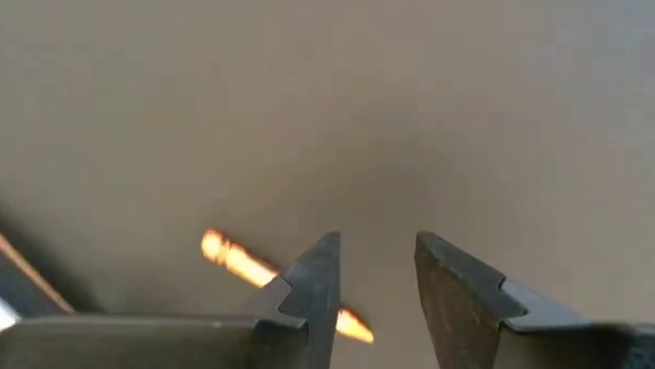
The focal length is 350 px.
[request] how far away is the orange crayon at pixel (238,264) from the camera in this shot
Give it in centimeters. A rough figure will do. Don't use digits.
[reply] seventeen centimetres
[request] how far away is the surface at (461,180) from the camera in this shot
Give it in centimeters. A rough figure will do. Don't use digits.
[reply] sixteen centimetres
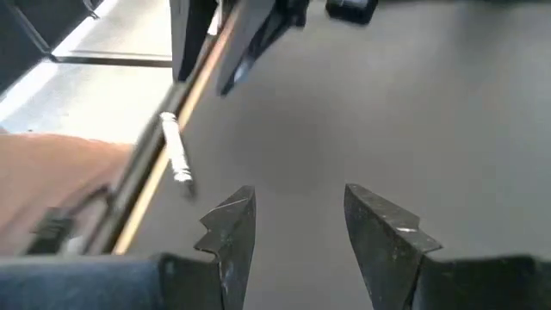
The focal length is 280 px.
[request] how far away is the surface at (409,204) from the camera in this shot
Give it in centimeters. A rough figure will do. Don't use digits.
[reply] nineteen centimetres
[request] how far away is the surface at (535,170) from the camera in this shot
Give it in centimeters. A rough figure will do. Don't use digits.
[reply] twenty centimetres
